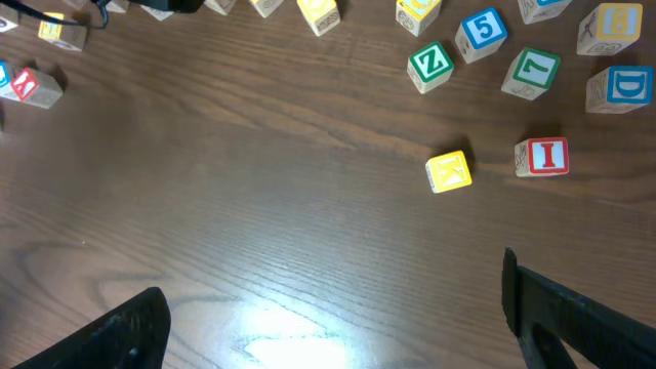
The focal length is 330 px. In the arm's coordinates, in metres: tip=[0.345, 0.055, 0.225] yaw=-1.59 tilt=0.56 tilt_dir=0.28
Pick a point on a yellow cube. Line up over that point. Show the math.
Yellow cube: pixel (449, 177)
Going straight down, the gripper lands at: (368, 244)
Error right in the picture ≈ 0.072 m
Error up in the picture ≈ 0.060 m
Picture right, in the arm's axes = (cos(yaw), sin(yaw)) = (cos(-1.59), sin(-1.59)) = (-0.019, -1.000)
Picture up, in the arm's axes = (-sin(yaw), cos(yaw)) = (1.000, -0.019)
Move = error right × picture right + error up × picture up = 0.072 × (-0.019, -1.000) + 0.060 × (1.000, -0.019) = (0.059, -0.073) m
Goal = tip + move = (0.345, 0.055) + (0.059, -0.073) = (0.404, -0.018) m
Distance to move = √(0.059² + (-0.073)²) = 0.094 m
Lined up to begin with (within 0.02 m)? 0.094 ≥ 0.02, so no
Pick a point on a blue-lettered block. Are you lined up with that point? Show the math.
Blue-lettered block: pixel (482, 35)
Going straight down, the gripper lands at: (368, 244)
Error right in the picture ≈ 0.101 m
Error up in the picture ≈ 0.184 m
Picture right, in the arm's axes = (cos(yaw), sin(yaw)) = (cos(-1.59), sin(-1.59)) = (-0.019, -1.000)
Picture up, in the arm's axes = (-sin(yaw), cos(yaw)) = (1.000, -0.019)
Move = error right × picture right + error up × picture up = 0.101 × (-0.019, -1.000) + 0.184 × (1.000, -0.019) = (0.182, -0.104) m
Goal = tip + move = (0.345, 0.055) + (0.182, -0.104) = (0.527, -0.049) m
Distance to move = √(0.182² + (-0.104)²) = 0.210 m
Lined up (within 0.02 m)? 0.210 ≥ 0.02, so no
